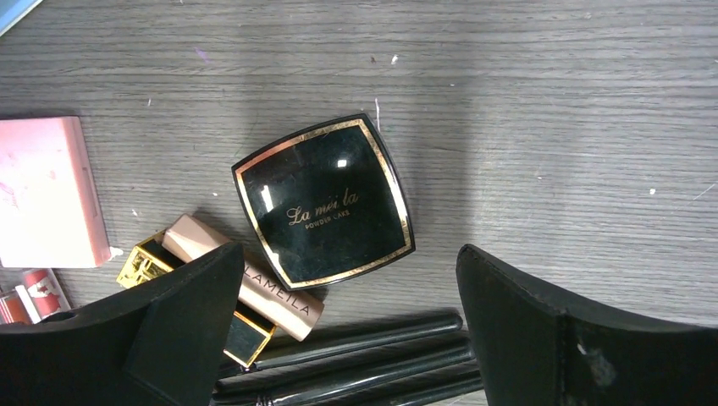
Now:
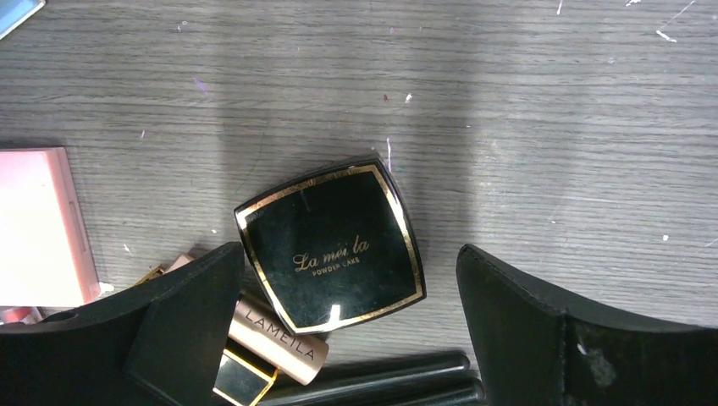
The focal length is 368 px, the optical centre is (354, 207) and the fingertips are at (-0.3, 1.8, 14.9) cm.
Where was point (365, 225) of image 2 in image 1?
[353, 178]
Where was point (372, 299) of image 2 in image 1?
[362, 252]
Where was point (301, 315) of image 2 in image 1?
[295, 270]
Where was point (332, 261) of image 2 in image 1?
[323, 214]
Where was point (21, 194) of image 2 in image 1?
[40, 159]
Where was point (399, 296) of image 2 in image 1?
[389, 249]
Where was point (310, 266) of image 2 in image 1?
[303, 220]
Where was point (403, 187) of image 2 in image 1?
[392, 146]
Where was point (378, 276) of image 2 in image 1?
[367, 228]
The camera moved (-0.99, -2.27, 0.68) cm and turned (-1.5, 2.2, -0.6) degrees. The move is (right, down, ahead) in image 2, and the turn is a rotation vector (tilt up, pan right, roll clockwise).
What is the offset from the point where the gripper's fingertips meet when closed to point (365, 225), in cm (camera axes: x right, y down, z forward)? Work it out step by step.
Same point in image 1: (353, 178)
Lens distortion: small
Corrected for the turn = (353, 178) rotated by (1.5, -2.2, 0.6) degrees = (339, 168)
Disparity in y = 168 - 225 = -57 px
Pixels from centre = 168 - 207 = -39 px
Depth = (focal length × move down - pixels from centre × move ahead) / disparity = (368 × (-2.27) - (-39) × 0.68) / (-57) = (-835.36 - (-26.52)) / (-57) = -808.84 / (-57) = 14.2 cm
Right of the camera = (x - centre x) × depth / focal length = (365 - 354) × 14.2 / 368 = 0.4 cm
Down from the camera = (y - centre y) × depth / focal length = (225 - 207) × 14.2 / 368 = 0.7 cm
Offset = (right, down, depth) - fingertips = (0.4, 0.7, 14.2) - (-0.3, 1.8, 14.9) = (0.7, -1.1, -0.7) cm
Between the fingers? maybe
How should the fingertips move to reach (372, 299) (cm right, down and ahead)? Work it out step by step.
Same point in image 1: (362, 252)
Lens distortion: small
Corrected for the turn = (362, 252) rotated by (1.5, -2.2, 0.6) degrees = (347, 242)
Disparity in y = 242 - 299 = -57 px
Pixels from centre = 242 - 207 = 35 px
Depth = (focal length × move down - pixels from centre × move ahead) / disparity = (368 × (-2.27) - 35 × 0.68) / (-57) = (-835.36 - 23.8) / (-57) = -859.16 / (-57) = 15.1 cm
Right of the camera = (x - centre x) × depth / focal length = (372 - 354) × 15.1 / 368 = 0.7 cm
Down from the camera = (y - centre y) × depth / focal length = (299 - 207) × 15.1 / 368 = 3.8 cm
Offset = (right, down, depth) - fingertips = (0.7, 3.8, 15.1) - (-0.3, 1.8, 14.9) = (1.0, 2.0, 0.2) cm
Between the fingers? maybe
